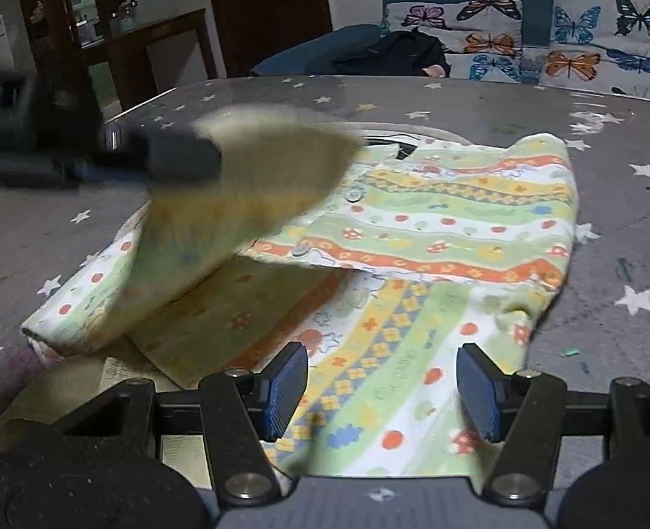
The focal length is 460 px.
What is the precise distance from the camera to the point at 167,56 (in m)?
2.934

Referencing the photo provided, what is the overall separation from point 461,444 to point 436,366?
0.041 metres

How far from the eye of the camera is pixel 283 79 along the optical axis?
0.733 meters

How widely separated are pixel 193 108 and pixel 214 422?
27.46 inches

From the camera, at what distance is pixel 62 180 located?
0.119 m

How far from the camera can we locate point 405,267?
0.266 metres

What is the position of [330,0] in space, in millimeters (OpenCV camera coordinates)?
(-6, -1372, 2105)

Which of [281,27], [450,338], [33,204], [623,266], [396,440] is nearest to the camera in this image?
[396,440]

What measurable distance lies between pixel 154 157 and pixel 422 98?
45.4 cm

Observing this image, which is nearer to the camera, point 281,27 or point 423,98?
point 423,98

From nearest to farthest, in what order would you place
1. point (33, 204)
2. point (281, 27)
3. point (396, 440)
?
point (396, 440) → point (33, 204) → point (281, 27)

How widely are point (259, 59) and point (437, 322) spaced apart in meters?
2.948

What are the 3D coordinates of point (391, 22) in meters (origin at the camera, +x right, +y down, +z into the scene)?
(0.272, -1.070, 1.803)

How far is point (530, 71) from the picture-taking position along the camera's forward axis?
5.298 ft

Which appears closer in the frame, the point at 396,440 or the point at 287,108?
the point at 396,440

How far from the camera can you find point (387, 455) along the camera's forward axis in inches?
6.23

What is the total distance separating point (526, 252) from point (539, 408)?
18.0cm

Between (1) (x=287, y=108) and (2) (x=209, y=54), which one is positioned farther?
(2) (x=209, y=54)

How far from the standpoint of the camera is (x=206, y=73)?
2.888 meters

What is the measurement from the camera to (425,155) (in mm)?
393

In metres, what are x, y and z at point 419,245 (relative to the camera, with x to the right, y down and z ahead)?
(0.059, -0.012, 0.282)

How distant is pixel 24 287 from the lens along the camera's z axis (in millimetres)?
341

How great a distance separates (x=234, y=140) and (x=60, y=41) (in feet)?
16.147
